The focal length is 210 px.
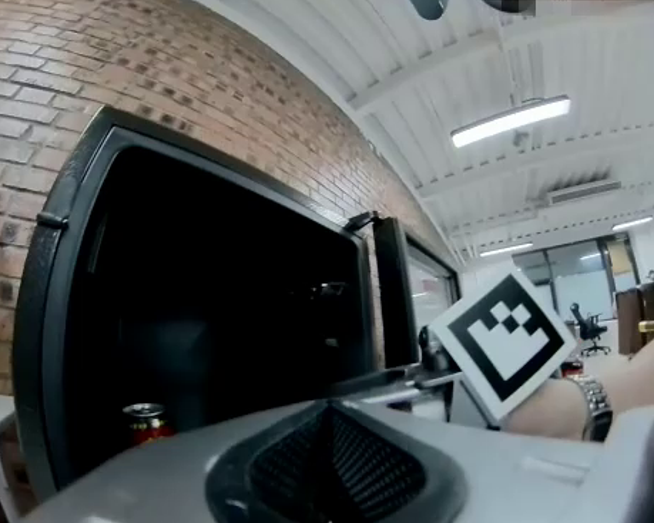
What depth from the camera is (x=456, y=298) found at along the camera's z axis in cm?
52.6

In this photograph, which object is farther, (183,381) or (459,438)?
(183,381)

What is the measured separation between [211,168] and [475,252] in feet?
15.883

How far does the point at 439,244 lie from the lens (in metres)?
3.164

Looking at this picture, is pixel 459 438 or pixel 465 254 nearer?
pixel 459 438

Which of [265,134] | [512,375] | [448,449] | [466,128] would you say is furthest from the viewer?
[466,128]

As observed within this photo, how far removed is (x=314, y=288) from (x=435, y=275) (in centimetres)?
32.1

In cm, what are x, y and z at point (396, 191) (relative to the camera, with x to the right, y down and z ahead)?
(64.5, -66.1, 197.2)

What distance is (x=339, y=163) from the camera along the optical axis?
1.226 metres

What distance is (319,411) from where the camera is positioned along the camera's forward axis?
0.086m

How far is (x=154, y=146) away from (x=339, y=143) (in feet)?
4.385

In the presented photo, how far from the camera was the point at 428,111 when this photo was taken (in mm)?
1899

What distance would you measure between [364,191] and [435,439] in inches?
56.23

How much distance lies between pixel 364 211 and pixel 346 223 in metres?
1.005

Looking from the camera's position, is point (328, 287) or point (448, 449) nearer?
point (448, 449)

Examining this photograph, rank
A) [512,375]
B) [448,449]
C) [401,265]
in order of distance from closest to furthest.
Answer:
[448,449], [512,375], [401,265]

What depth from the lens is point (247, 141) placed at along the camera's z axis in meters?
0.727

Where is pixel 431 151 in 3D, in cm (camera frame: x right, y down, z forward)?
(123.1, -134.2, 238.9)

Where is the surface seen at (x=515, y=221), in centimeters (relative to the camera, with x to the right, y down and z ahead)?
(336.6, -83.2, 324.3)

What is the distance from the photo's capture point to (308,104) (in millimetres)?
1141

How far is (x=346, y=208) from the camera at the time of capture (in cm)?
114.5

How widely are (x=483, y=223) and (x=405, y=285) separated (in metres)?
4.373

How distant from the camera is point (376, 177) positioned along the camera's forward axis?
163.4 centimetres
